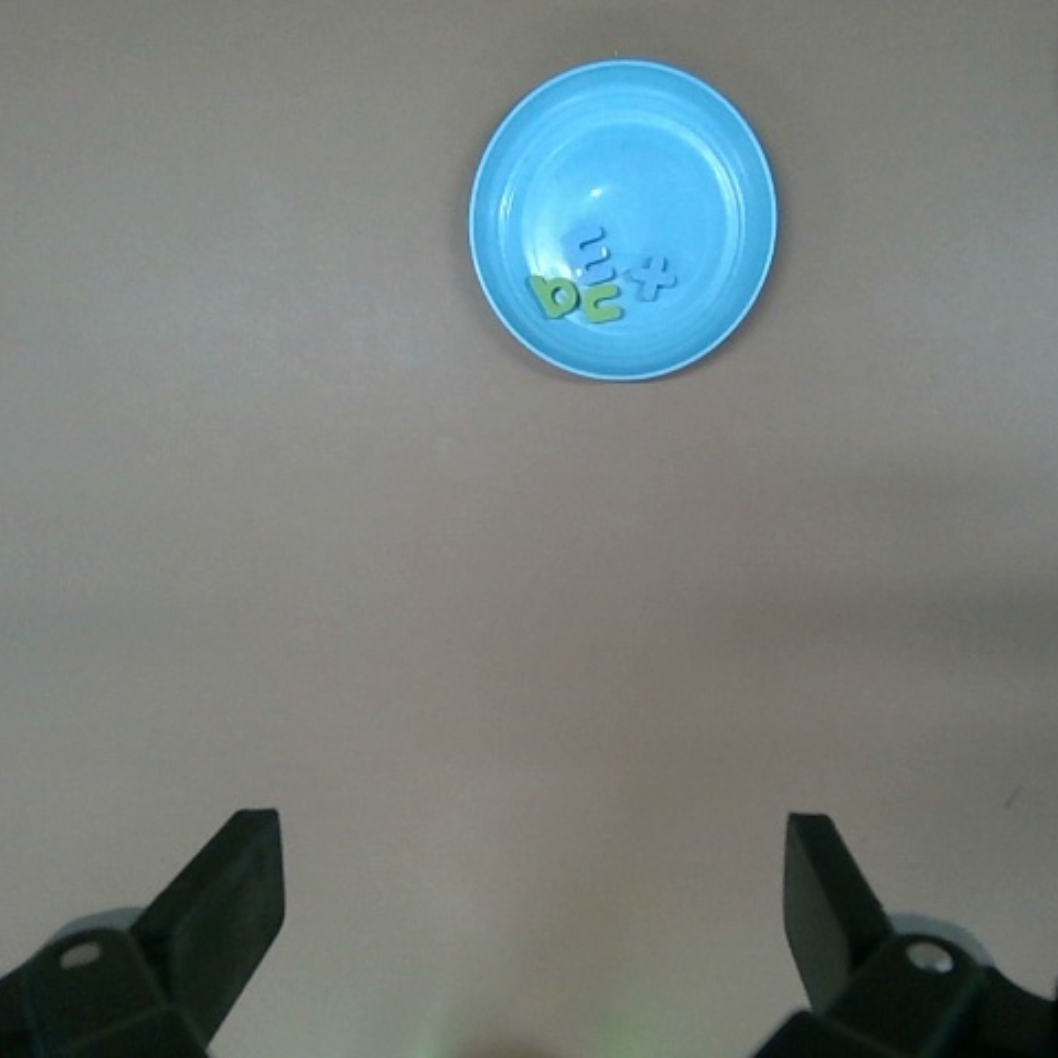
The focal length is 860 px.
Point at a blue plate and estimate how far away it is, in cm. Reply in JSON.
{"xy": [627, 188], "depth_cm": 56.7}
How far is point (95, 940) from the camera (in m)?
0.107
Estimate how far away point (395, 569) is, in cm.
62.8
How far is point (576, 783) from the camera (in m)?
0.653
